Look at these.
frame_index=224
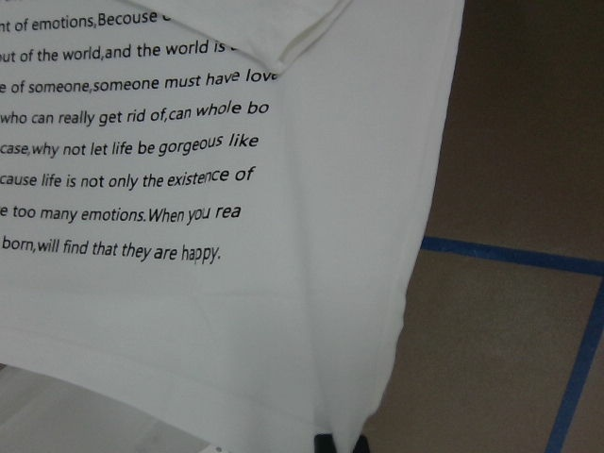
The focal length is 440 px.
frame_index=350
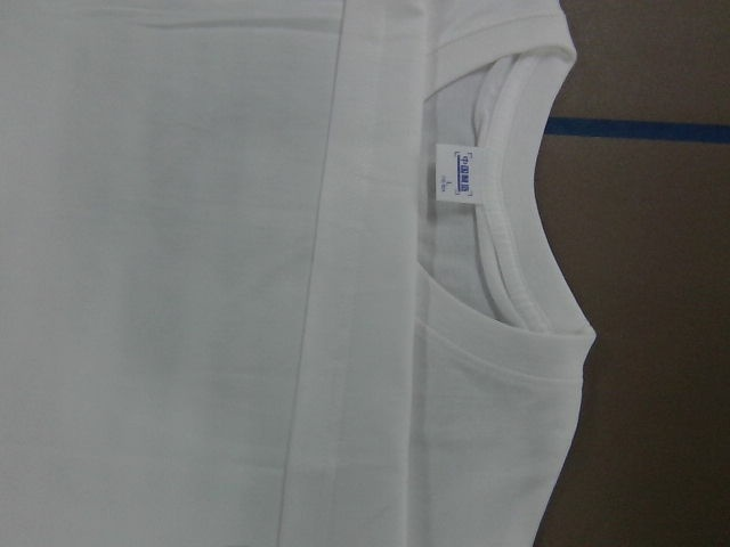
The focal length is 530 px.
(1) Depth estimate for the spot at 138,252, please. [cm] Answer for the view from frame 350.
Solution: 27
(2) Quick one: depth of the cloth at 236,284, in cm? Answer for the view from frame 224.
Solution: 20
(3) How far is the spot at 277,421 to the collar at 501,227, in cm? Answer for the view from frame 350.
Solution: 14
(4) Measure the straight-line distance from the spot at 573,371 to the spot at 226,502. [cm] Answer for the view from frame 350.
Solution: 17
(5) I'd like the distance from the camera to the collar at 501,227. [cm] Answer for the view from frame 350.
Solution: 26
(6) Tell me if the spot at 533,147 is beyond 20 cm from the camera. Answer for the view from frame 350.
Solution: yes
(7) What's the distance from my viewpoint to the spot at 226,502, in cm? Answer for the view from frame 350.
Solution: 24
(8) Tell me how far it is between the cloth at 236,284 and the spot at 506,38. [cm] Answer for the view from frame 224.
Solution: 21
